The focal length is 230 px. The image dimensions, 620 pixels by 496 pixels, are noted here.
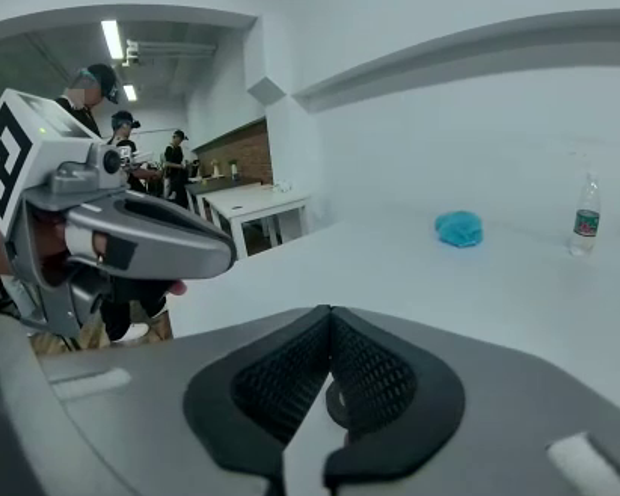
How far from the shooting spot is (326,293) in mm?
513

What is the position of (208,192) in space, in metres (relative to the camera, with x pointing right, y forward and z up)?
(-1.027, 2.176, 0.529)

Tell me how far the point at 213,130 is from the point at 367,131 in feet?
10.398

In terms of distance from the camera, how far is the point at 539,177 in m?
0.578

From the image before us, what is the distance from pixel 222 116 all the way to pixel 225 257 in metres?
3.482

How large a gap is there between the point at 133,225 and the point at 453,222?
721mm

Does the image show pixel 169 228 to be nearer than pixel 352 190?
Yes

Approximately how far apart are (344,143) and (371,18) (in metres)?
0.750

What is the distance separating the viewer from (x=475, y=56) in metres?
0.560

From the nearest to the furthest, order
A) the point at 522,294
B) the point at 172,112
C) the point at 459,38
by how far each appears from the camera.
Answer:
the point at 522,294
the point at 459,38
the point at 172,112

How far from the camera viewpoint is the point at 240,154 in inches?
115.01

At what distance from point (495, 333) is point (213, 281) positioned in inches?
25.23

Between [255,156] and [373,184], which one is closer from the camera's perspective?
[373,184]

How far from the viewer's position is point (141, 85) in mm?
3873

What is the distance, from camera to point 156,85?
4066mm

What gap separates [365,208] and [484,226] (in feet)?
2.618

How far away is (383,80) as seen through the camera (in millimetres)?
943

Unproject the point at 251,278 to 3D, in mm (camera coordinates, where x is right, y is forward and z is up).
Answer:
(-156, 614, -82)

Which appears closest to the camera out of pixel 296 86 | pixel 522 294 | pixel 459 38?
pixel 522 294

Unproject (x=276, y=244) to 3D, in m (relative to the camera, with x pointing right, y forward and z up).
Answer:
(-0.331, 2.299, 0.026)

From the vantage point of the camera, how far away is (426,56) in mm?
717

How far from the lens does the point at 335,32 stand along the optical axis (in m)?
0.896

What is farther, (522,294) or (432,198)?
(432,198)
